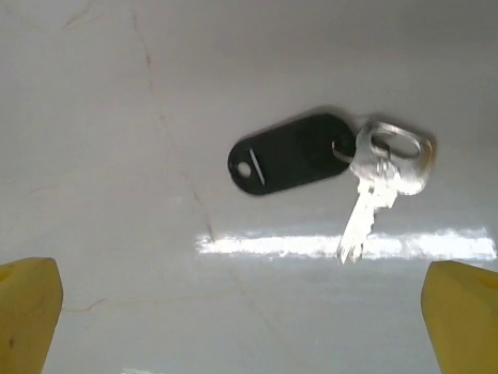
<question>Seen from the wrist camera, is moving the silver blade at (366, 212) toward the black-headed key at (291, 152) a move to the right or to the left?</question>
<answer>left</answer>
<question>Up or down in the image: which way must the black-headed key at (291, 152) move to reach the silver blade at (366, 212)?</question>
<answer>down</answer>
